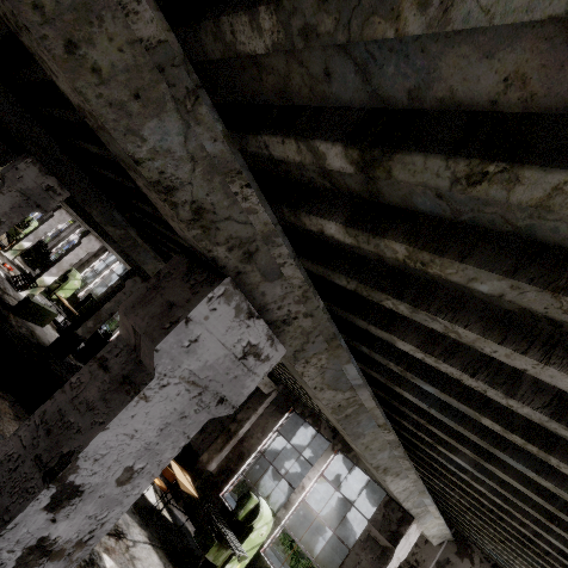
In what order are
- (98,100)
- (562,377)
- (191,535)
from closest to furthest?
(98,100) → (562,377) → (191,535)

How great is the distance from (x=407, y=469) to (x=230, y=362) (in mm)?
3916

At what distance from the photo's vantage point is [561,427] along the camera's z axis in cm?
198

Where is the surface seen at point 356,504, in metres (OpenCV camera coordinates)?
(3.50, 10.55, 18.87)

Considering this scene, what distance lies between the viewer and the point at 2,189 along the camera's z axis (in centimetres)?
620

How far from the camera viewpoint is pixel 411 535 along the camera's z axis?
634 centimetres

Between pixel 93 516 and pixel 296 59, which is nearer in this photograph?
pixel 296 59

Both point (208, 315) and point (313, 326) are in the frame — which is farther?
point (313, 326)

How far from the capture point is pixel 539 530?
12.3 ft

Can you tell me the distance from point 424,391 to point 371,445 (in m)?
1.34

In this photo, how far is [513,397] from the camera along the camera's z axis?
6.94ft

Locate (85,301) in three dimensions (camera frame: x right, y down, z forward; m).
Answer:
(-10.70, 0.85, 20.94)

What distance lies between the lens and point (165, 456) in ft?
7.53

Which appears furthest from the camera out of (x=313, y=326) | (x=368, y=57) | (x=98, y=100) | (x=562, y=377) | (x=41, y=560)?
(x=313, y=326)

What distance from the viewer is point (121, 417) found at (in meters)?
2.01

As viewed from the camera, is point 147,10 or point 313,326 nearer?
point 147,10

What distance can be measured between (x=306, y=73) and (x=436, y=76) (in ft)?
2.00

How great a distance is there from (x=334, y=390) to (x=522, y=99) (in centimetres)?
279

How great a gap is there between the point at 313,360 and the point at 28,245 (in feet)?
81.0

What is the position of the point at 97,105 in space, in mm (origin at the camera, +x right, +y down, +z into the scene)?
(-763, -735, 1549)

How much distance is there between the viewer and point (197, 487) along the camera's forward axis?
11.7 m

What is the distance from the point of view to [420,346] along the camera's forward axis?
2527 mm

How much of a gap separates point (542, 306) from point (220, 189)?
151cm
